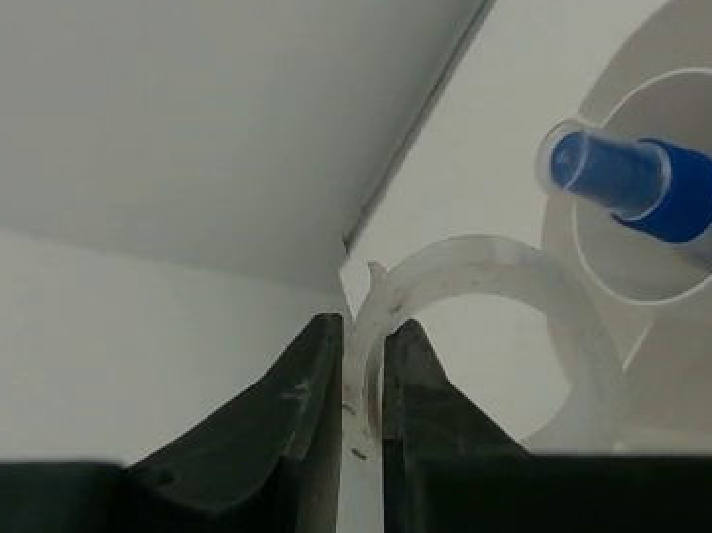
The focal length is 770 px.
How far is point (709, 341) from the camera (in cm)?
22.0
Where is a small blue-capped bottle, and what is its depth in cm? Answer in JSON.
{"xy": [689, 197], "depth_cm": 17.1}
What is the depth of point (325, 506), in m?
0.11
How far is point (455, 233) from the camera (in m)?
0.48
